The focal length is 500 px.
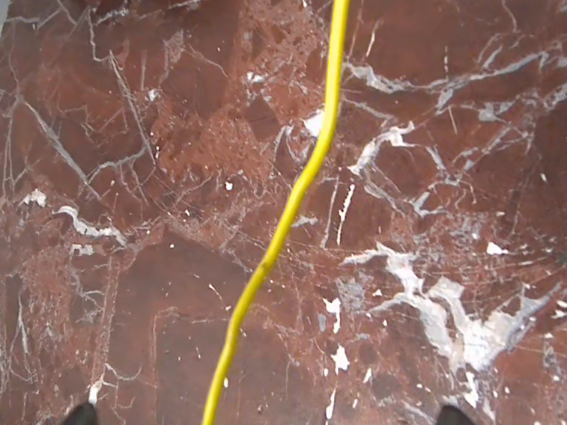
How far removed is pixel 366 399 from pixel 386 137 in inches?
4.90

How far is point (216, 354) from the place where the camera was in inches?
13.03

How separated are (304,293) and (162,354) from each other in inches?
4.91

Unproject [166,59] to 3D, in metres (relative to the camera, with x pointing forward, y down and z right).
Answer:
(0.404, -0.120, -0.098)

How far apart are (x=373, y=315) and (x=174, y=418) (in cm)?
15.9

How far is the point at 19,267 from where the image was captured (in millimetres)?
504

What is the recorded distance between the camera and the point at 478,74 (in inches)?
9.80

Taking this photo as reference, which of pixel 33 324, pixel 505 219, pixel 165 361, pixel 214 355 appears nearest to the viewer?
pixel 505 219

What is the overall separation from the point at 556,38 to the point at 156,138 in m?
0.284

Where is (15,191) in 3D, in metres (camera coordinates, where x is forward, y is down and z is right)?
(0.536, -0.023, -0.291)

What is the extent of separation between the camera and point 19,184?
53.2 cm

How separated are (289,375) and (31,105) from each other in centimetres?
42.9

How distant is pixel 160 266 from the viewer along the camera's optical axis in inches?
14.74

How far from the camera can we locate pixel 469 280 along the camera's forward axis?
243mm

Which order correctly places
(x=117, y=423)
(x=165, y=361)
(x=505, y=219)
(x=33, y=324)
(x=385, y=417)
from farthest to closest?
(x=33, y=324) > (x=117, y=423) > (x=165, y=361) > (x=385, y=417) > (x=505, y=219)

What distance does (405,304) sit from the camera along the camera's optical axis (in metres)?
0.260

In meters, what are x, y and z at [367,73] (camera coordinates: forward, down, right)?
(0.287, -0.076, 0.047)

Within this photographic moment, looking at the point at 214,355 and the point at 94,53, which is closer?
the point at 214,355

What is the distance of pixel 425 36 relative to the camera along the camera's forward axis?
0.267 m

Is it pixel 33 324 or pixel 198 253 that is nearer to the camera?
pixel 198 253

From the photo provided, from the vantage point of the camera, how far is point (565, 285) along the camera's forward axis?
220mm

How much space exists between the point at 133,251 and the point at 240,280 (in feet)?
0.372

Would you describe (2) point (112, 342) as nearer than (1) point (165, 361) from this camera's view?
No
